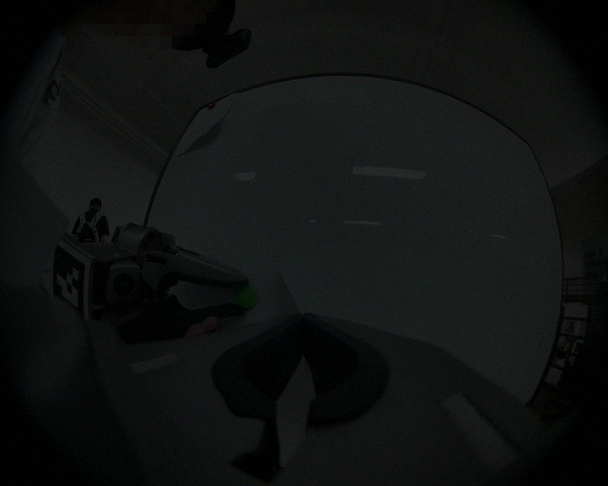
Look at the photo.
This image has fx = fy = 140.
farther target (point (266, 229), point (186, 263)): point (266, 229)
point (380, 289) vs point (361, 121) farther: point (361, 121)
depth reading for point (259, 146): 20 cm
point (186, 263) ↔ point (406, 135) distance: 33 cm
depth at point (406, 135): 16 cm
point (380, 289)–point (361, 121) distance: 24 cm
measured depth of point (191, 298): 18 cm
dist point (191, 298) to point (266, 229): 16 cm
